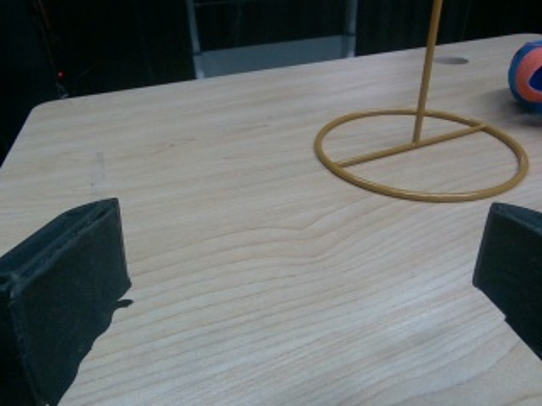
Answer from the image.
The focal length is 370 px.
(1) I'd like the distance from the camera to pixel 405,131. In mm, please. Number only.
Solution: 333
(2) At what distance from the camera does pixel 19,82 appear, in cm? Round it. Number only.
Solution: 114
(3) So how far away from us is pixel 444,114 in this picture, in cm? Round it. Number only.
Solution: 35
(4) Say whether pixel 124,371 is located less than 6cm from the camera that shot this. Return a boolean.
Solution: false
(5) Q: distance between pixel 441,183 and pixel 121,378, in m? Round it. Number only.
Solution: 0.23
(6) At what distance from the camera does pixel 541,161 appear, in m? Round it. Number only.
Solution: 0.28
